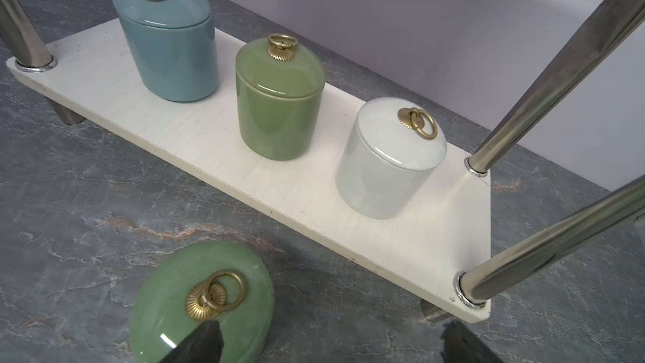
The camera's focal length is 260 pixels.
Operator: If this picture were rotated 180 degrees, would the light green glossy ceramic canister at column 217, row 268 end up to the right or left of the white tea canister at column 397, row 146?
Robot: right
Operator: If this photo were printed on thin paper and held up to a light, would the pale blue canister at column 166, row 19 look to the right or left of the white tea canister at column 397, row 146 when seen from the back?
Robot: right
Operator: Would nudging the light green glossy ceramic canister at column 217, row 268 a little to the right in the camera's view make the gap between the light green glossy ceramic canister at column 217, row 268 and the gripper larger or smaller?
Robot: smaller
